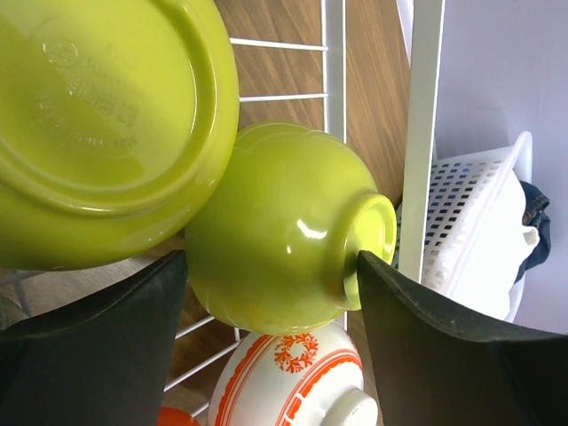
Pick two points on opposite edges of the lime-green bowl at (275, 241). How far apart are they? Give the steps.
Physical size ~ 8.9 cm
Edge pixels: (241, 327), (344, 146)
Size in pixels = sqrt((344 - 241)**2 + (327 - 146)**2) = 208 px
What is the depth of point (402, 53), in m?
0.345
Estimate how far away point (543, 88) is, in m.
0.332
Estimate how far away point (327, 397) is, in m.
0.188
